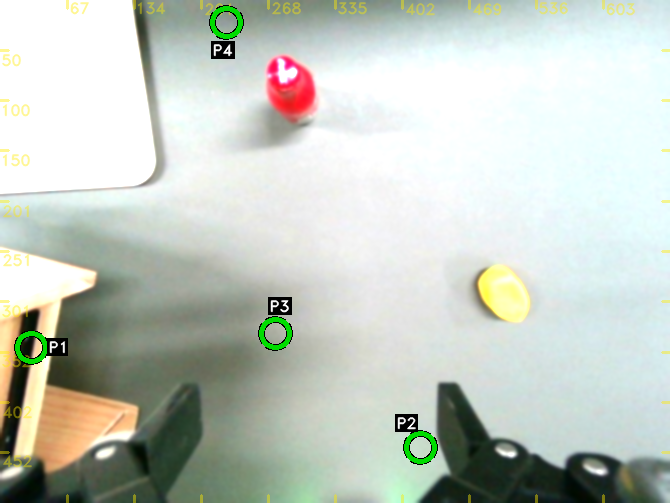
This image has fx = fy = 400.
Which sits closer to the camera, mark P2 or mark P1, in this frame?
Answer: mark P1
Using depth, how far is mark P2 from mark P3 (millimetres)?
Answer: 295
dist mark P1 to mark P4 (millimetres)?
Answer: 430
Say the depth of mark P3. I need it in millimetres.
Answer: 591
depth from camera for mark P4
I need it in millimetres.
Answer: 512
